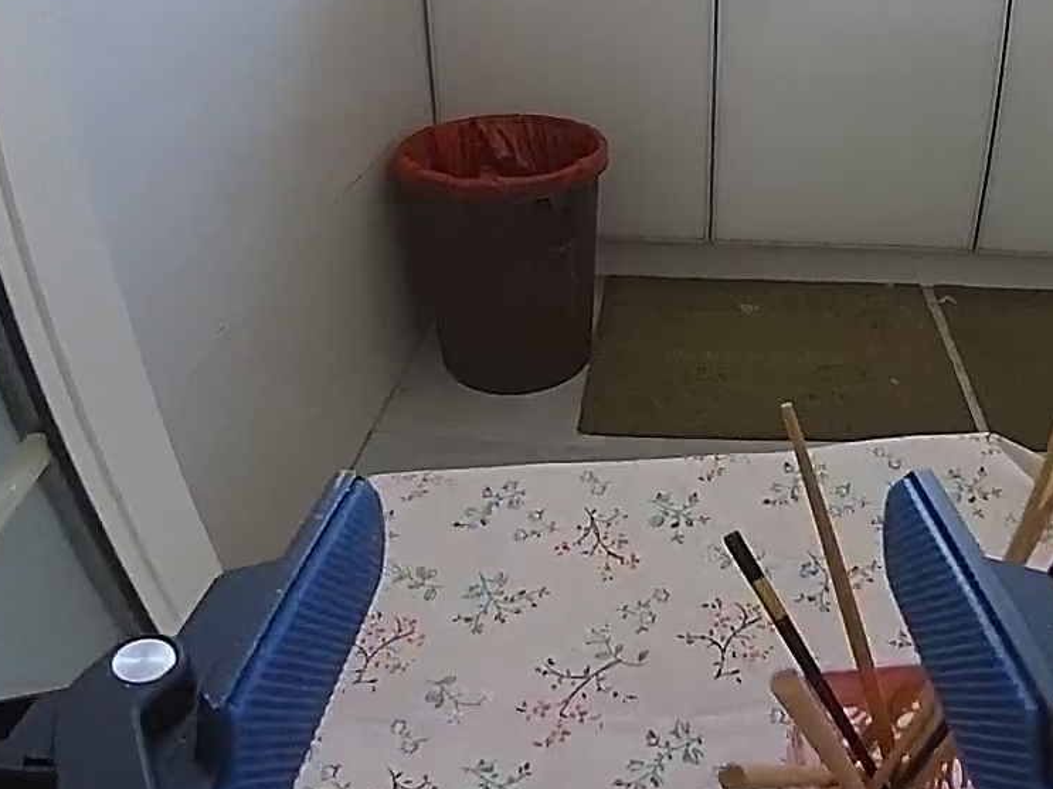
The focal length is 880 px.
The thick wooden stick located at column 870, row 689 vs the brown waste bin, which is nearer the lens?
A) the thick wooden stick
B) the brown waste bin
A)
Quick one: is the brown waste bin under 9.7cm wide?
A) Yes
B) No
B)
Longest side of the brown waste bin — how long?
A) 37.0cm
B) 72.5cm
A)
